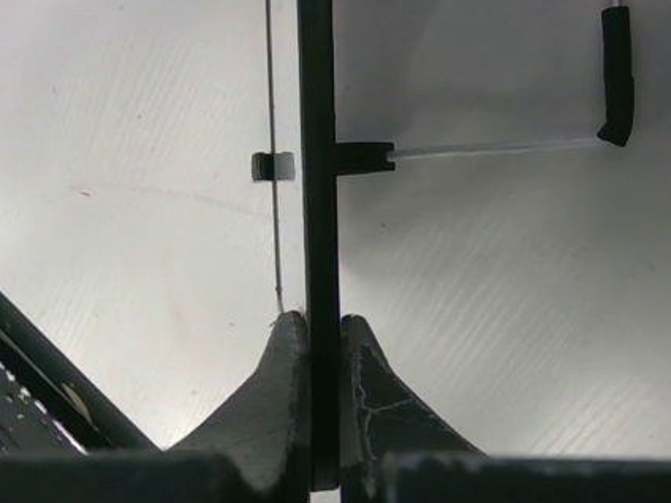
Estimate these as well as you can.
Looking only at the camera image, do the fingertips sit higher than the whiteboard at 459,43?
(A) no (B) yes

A

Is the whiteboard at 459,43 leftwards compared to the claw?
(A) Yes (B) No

B

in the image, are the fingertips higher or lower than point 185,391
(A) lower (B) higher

B

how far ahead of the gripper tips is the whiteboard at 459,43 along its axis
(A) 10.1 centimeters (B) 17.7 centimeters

B

